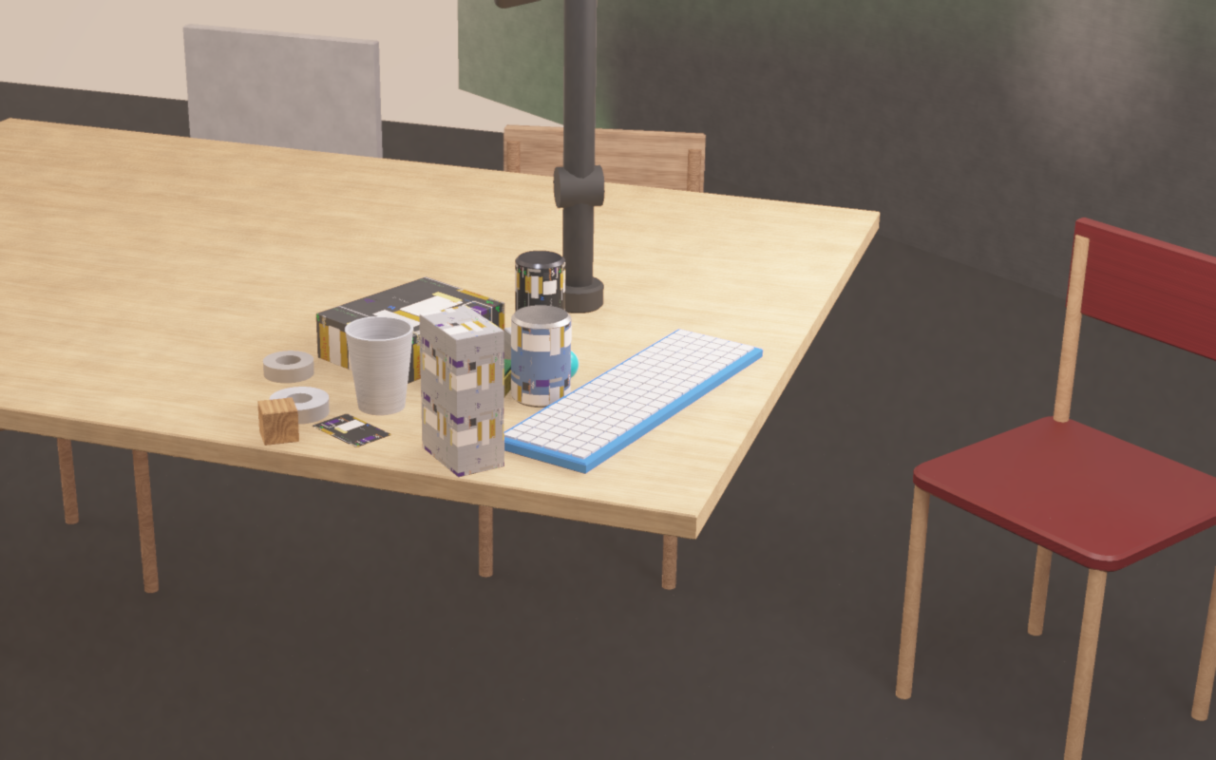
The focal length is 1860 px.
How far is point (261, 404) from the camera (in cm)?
218.3
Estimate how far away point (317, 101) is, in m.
5.08
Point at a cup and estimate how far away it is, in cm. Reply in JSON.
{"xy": [380, 362], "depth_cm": 222.5}
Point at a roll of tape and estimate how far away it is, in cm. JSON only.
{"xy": [307, 403], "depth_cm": 224.4}
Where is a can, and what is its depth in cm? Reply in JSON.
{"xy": [541, 355], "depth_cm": 226.2}
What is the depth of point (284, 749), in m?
3.25
